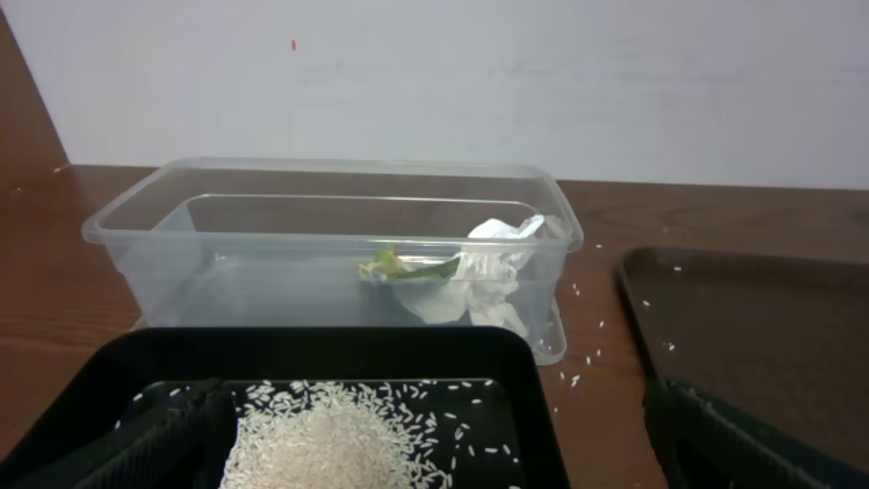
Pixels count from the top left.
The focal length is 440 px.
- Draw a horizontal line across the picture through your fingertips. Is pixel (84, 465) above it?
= no
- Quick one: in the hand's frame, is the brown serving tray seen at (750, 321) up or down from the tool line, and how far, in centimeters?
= 14.6 down
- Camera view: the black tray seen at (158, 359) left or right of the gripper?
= left
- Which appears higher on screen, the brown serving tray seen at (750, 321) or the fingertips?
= the brown serving tray seen at (750, 321)
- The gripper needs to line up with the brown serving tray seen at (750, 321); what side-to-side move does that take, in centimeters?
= 26.1 to the right
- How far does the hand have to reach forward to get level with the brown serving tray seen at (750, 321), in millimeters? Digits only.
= 230
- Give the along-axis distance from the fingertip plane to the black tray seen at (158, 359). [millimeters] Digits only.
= 156
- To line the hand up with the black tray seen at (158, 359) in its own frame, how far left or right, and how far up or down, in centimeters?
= 18.6 to the left, then 12.4 down
